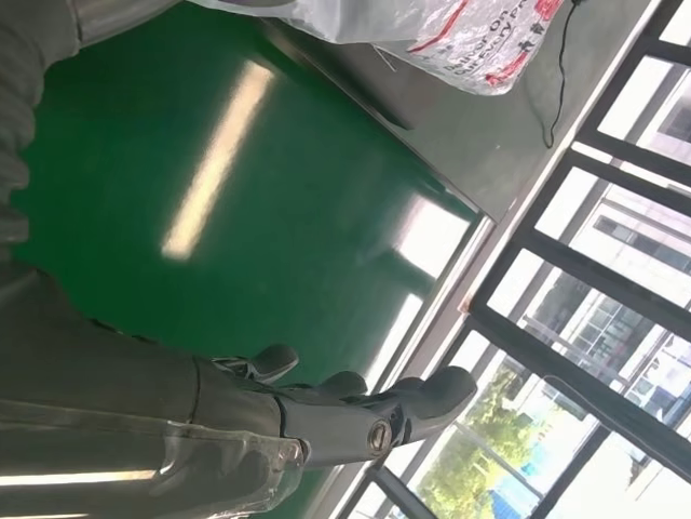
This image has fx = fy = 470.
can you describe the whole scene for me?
a dark robotic hand reaches in from the left over a shiny green floor that reflects bright light. at the top there's a clear and white plastic bag with red and black printing, resting on a grey surface with a thin black cable nearby. on the right, dark-framed windows look out onto buildings and some green trees.
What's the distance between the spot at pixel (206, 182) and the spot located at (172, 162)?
Estimated: 0.027 m.
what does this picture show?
a tilted view of a dark robotic hand above a glossy green floor, with a printed plastic bag at the top and big windows on the right.
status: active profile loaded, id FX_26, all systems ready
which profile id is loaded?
the loaded profile id is FX_26.
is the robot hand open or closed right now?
open, fingers extended
